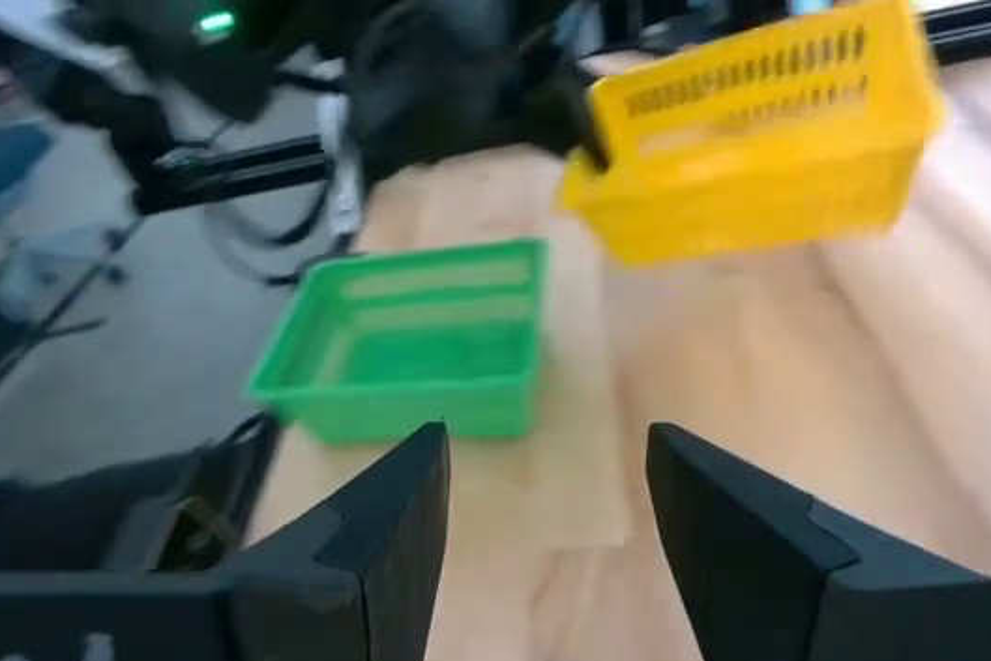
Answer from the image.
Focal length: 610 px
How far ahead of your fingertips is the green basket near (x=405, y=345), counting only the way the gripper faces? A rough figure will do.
roughly 0.28 m

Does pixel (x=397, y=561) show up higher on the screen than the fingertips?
no

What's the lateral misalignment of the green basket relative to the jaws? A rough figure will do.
left by 0.07 m

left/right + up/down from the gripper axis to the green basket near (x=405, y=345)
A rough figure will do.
left by 0.07 m, then down by 0.09 m

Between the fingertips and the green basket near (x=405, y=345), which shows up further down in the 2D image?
the fingertips

